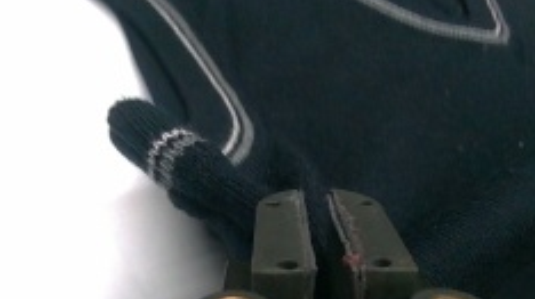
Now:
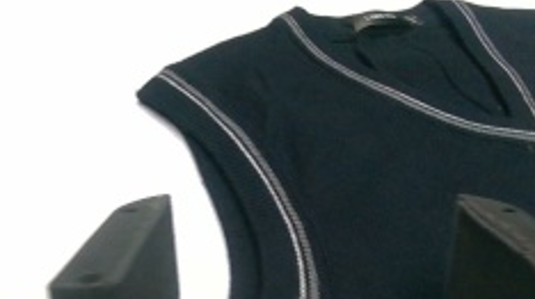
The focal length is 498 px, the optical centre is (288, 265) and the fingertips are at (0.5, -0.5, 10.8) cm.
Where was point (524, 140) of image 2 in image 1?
[479, 40]
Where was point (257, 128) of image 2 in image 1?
[196, 15]
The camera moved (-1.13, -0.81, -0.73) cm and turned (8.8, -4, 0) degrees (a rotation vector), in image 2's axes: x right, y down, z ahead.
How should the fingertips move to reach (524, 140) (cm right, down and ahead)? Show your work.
Match in image 1: (479, 40)
Lens distortion: small, but the point shifts too little to triangulate reliably
Depth ~ 29.1 cm
Right of the camera = (x - centre x) * depth / focal length = (524 - 288) * 29.1 / 498 = 13.8 cm
Down from the camera = (y - centre y) * depth / focal length = (140 - 265) * 29.1 / 498 = -7.3 cm
Offset = (right, down, depth) - fingertips = (13.8, -7.3, 29.1) - (0.5, -0.5, 10.8) = (13.3, -6.8, 18.3) cm
Between the fingers? no
